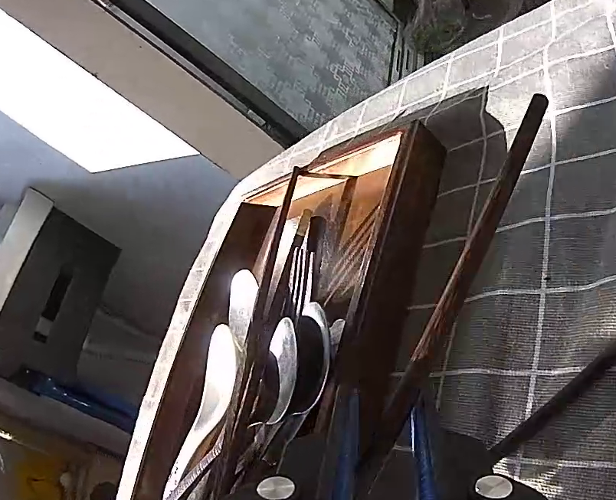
Operator: Need depth of the tray located at (385, 233) from the camera. I need it in inches.
Robot: 8.3 inches.
Operator: How far is pixel (450, 387) to pixel (65, 351)? I need it in inches.
Robot: 34.6 inches.
Operator: I want to know how far pixel (256, 113) is from the camera. I need it in inches.
Robot: 35.5 inches.
Operator: How far from the camera would you say pixel (450, 387) is? I need it in inches.
Robot: 6.7 inches.
Operator: Is the distance from the camera to pixel (473, 180) greater than the distance to pixel (529, 327)?
Robot: Yes.
Operator: Pixel (65, 351) closer than pixel (228, 424)?
Robot: No.
